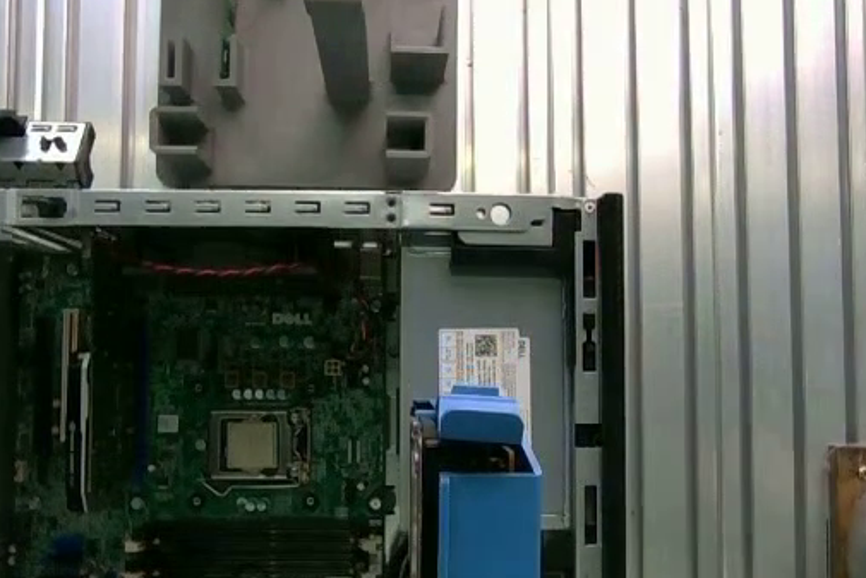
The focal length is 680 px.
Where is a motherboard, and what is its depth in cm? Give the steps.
Position in the image: (204, 402)
Endpoints: (18, 432), (388, 439)
Span in pixels = √((388 − 18)² + (439 − 432)²) = 370 px
Actual span ≈ 24.3 cm
Depth = focal length × actual span ÷ span in pixels = 680 × 24.3 ÷ 370 = 44.7 cm
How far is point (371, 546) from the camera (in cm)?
43.7
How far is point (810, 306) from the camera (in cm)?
48.7
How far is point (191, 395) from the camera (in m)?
0.448
